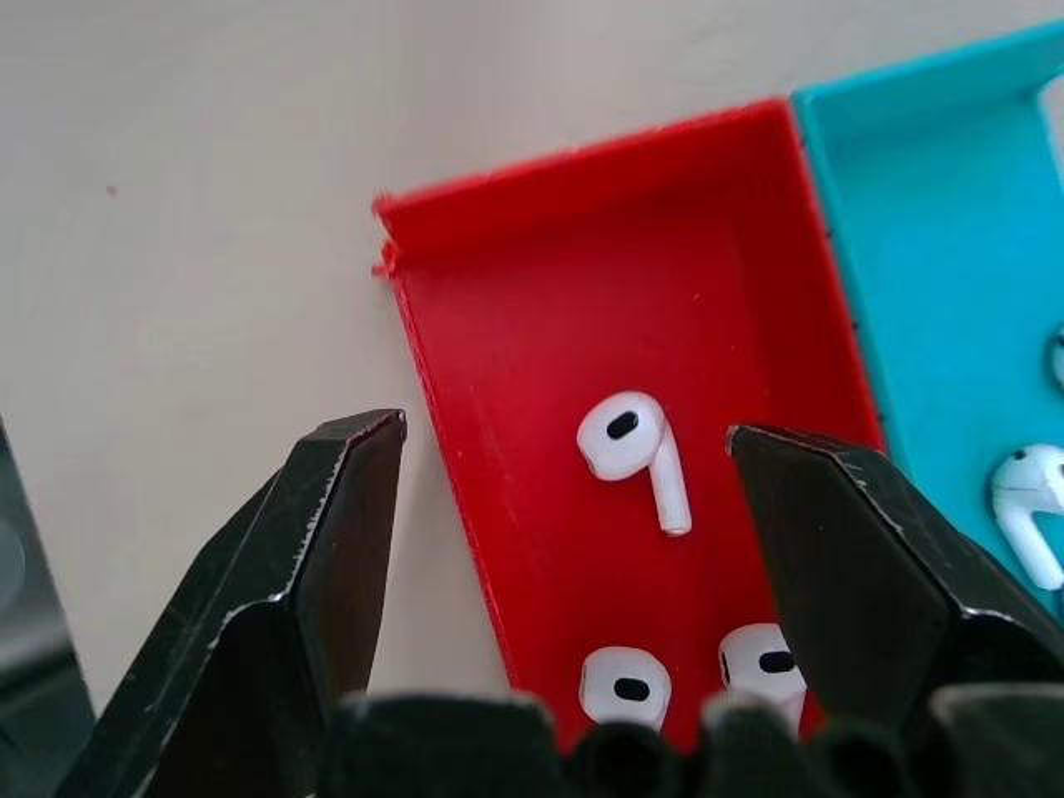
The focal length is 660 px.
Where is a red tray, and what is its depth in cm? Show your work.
Location: (655, 261)
Edges: (573, 152), (719, 671)
Apparent size = sqrt((719 - 573)^2 + (671 - 152)^2) = 539 px
Physical size ≈ 10.2 cm
Distance from the camera = focal length * physical size / apparent size = 660 * 10.2 / 539 = 12.5 cm
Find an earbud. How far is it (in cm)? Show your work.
Location: (1028, 481)
Edges: (1027, 446), (1027, 571)
Apparent size = 571 - 446 = 125 px
Physical size ≈ 2.5 cm
Distance from the camera = focal length * physical size / apparent size = 660 * 2.5 / 125 = 13.2 cm
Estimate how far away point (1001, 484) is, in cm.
13.2
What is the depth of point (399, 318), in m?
0.128
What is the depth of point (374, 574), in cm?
8.2
